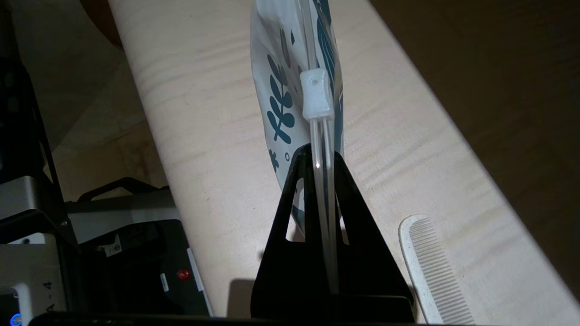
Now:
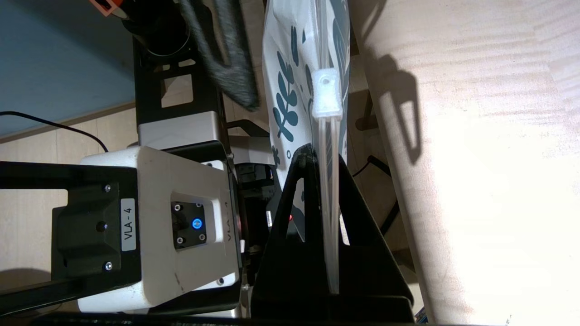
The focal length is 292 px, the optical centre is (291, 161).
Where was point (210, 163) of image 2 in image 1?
[27, 239]
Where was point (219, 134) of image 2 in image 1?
[38, 202]
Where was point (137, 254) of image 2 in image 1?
out of view
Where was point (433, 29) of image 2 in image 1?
[179, 41]
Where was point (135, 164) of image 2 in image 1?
out of view
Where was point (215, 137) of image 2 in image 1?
[33, 206]
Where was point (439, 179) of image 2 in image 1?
[199, 202]
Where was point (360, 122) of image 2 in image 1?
hidden
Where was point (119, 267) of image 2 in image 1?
out of view
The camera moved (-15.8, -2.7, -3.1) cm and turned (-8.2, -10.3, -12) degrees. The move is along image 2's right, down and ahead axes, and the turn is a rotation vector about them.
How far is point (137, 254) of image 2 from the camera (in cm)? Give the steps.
Match in image 1: out of view, so can't triangulate
Depth ≈ 22.9 cm
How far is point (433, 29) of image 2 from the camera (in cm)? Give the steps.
Match in image 1: (179, 41)
Lens distortion: small
Without the rotation = (179, 41) rotated by (8.2, 10.3, 12) degrees = (262, -21)
Parallax in x = 262 − 433 = -171 px
Pixels from centre = 262 − 291 = -29 px
Depth = (focal length × move right − pixels from centre × move ahead) ÷ parallax = (292 × (-15.8) − (-29) × (-3.1)) ÷ (-171) = (-4613.6 − 89.9) ÷ (-171) = -4703.5 ÷ (-171) = 27.5 cm
